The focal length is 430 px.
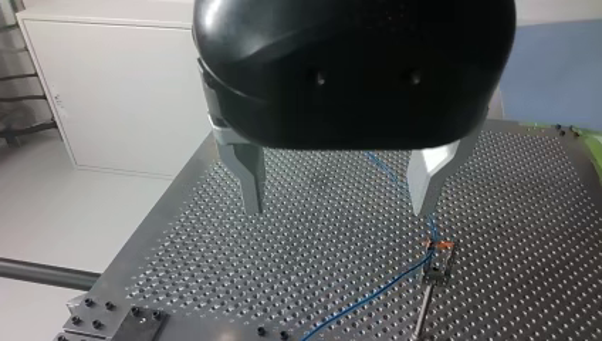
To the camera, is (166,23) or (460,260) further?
(166,23)

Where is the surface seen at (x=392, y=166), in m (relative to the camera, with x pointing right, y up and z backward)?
(0.174, 0.034, -0.866)

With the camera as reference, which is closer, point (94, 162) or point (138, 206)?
point (138, 206)

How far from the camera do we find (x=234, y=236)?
0.700 m

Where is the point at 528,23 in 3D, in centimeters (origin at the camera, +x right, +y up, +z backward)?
(71.0, 51.1, -137.8)

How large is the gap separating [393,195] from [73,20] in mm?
1460

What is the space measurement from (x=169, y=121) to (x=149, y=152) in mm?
215

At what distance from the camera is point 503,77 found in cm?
122.3

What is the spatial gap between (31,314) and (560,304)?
5.028 ft

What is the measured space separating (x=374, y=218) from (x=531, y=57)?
0.815 m

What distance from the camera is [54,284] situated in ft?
2.212

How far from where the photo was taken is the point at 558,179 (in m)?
0.831

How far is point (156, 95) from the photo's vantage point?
68.41 inches

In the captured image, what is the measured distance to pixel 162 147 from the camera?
1.891 m

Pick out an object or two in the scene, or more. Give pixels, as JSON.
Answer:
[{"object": "small clip", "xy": [442, 247]}]

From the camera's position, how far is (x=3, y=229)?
5.649 ft

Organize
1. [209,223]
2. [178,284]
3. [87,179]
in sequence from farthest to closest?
[87,179]
[209,223]
[178,284]

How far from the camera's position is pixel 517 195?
0.792 metres
